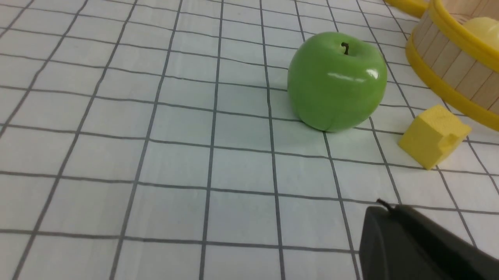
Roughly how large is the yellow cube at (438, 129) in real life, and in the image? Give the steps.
Physical size ≈ 4.8 cm
Opposite edges: (413, 158), (452, 114)
Apparent size = √((452 - 413)² + (158 - 114)²) = 59 px
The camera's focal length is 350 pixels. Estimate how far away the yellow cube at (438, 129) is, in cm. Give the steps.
Depth = focal length × physical size / apparent size = 350 × 4.8 / 59 = 28.5 cm
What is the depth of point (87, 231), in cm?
21.0
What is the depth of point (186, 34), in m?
0.371
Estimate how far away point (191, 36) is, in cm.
37.1
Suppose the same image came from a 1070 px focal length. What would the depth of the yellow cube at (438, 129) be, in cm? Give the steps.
Depth = focal length × physical size / apparent size = 1070 × 4.8 / 59 = 87.1 cm
